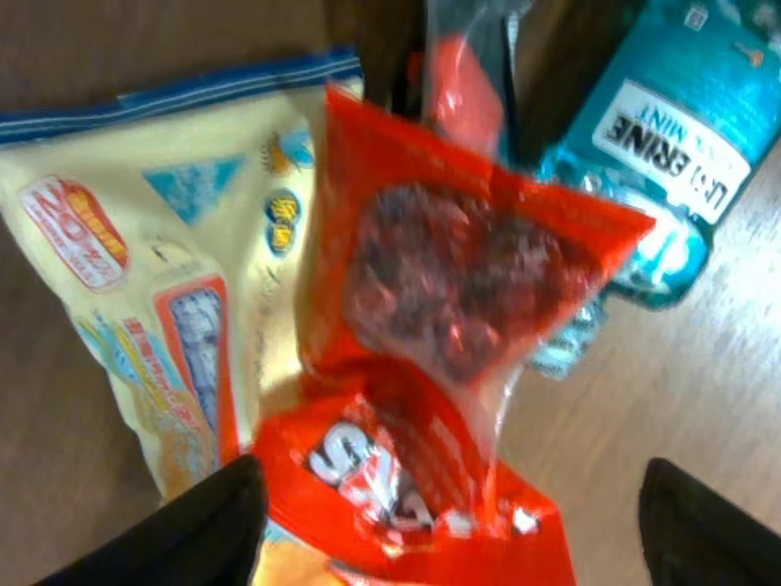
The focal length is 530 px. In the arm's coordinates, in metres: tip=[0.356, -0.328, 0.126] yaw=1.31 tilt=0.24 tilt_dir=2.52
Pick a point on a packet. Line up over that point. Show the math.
Packet: pixel (152, 186)
Where the gripper would land: (423, 310)
Gap right in the image ~ -0.092 m
Gap up in the image ~ 0.052 m
Image right, in the arm's axes = (cos(yaw), sin(yaw)) = (cos(1.31), sin(1.31)) = (0.258, 0.966)
Image up, in the arm's axes = (-sin(yaw), cos(yaw)) = (-0.966, 0.258)
Move = gap right * image right + gap up * image up = -0.092 * (0.258, 0.966) + 0.052 * (-0.966, 0.258) = (-0.074, -0.075) m
New position = tip + move = (0.356, -0.328) + (-0.074, -0.075) = (0.282, -0.403) m
Distance to move = sqrt((-0.074)**2 + (-0.075)**2) = 0.105 m
Already lined up (within 0.02 m)? 0.105 >= 0.02, so no
